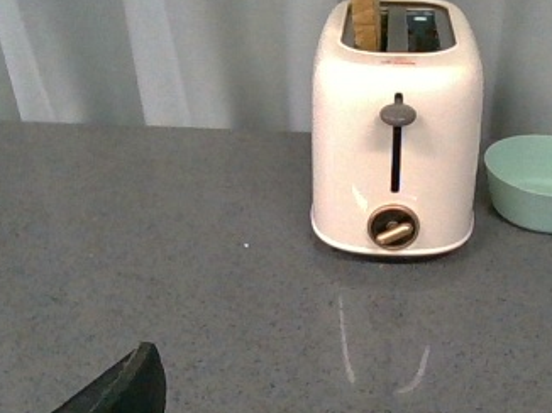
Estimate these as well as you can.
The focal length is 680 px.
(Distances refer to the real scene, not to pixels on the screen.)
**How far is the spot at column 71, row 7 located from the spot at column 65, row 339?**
around 41.7 cm

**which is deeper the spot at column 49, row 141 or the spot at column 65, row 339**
the spot at column 49, row 141

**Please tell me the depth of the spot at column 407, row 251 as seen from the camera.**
around 51.8 cm

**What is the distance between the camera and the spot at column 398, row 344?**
around 46.0 cm

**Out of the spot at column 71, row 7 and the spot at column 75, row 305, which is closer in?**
the spot at column 75, row 305

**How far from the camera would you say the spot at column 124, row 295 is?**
around 53.1 cm

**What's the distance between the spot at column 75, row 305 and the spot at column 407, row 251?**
around 25.3 cm

